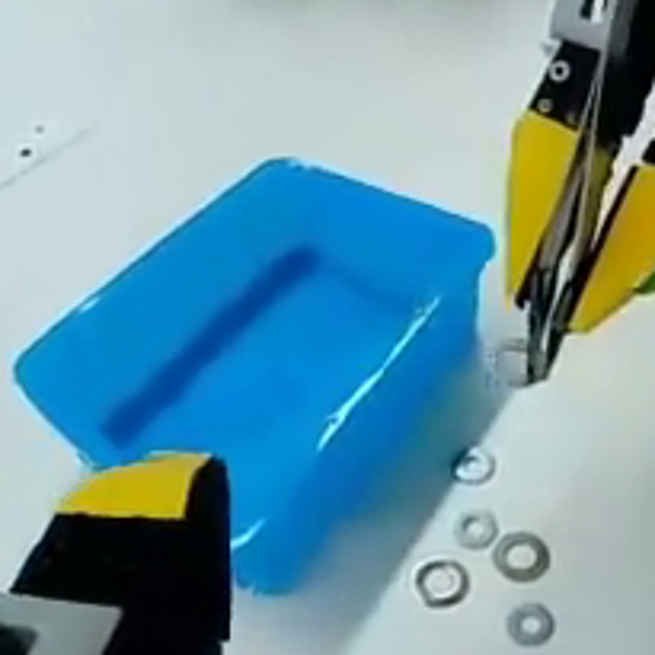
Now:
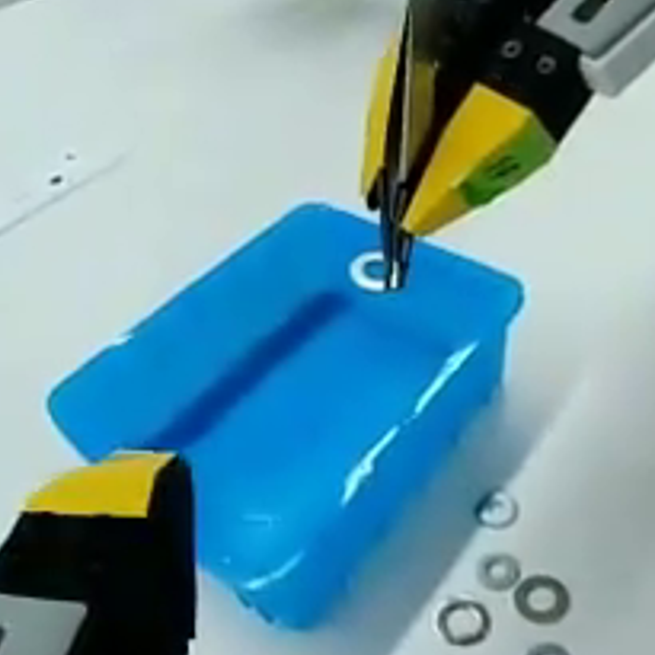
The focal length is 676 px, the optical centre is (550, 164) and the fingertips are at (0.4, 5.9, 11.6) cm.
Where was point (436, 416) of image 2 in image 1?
[407, 371]
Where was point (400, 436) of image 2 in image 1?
[372, 392]
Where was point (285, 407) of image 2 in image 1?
[259, 367]
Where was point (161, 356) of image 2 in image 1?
[127, 318]
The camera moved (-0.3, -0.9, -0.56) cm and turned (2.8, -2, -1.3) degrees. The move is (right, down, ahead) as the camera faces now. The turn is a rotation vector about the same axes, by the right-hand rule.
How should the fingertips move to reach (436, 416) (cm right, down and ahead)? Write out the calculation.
Match in image 1: (407, 371)
Lens distortion: too large to triangulate
Depth ≈ 23.1 cm
Right of the camera ≈ -4.2 cm
Down from the camera ≈ 9.2 cm
Offset = (right, down, depth) − fingertips = (-4.2, 9.2, 23.1) − (0.4, 5.9, 11.6) = (-4.6, 3.3, 11.5) cm
Would closing now pinch that exact spot? no
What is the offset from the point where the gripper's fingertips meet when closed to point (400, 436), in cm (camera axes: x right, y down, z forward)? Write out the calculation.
Match in image 1: (372, 392)
Lens distortion: too large to triangulate
Depth ≈ 20.6 cm
Right of the camera ≈ -4.9 cm
Down from the camera ≈ 9.0 cm
Offset = (right, down, depth) − fingertips = (-4.9, 9.0, 20.6) − (0.4, 5.9, 11.6) = (-5.3, 3.1, 9.0) cm
Would closing now pinch that exact spot? no
